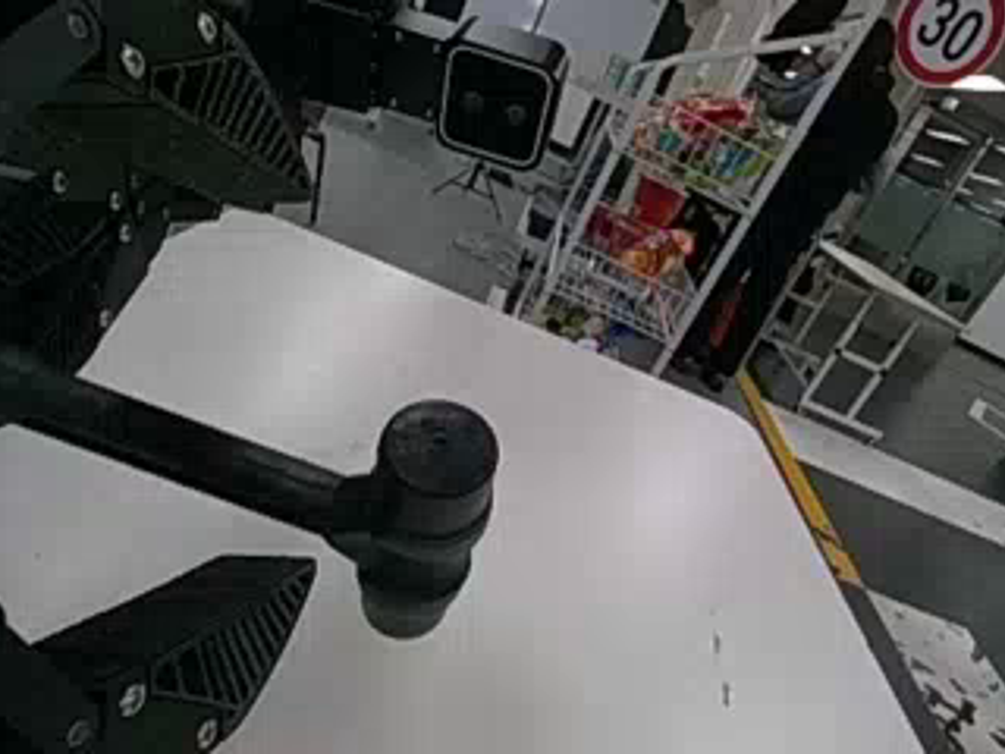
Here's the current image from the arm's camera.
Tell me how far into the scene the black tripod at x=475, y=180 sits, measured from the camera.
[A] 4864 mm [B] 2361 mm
A
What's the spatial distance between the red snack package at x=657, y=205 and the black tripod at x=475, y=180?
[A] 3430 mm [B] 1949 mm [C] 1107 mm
A
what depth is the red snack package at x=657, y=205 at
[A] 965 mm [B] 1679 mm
B
